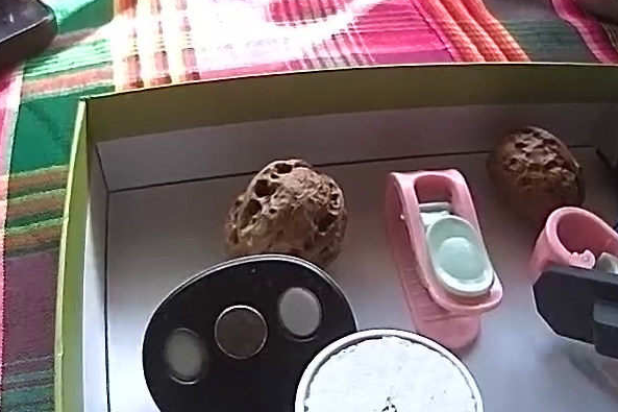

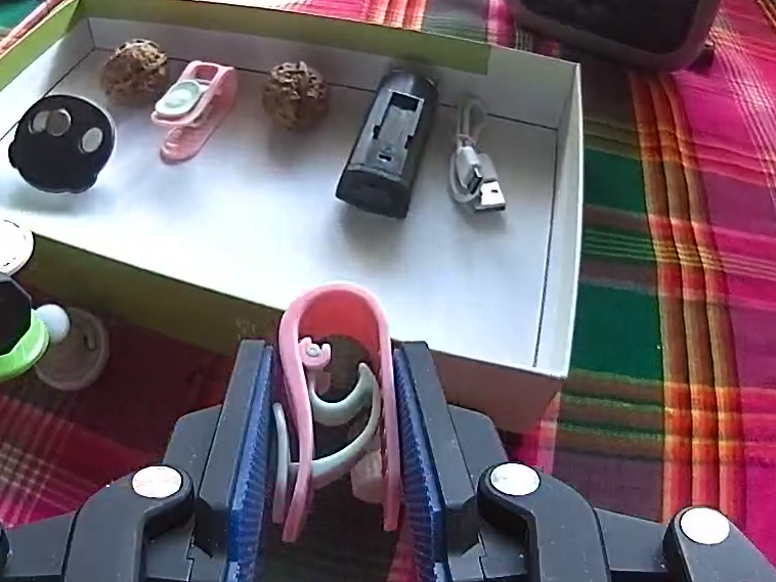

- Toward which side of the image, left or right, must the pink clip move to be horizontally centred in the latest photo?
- right
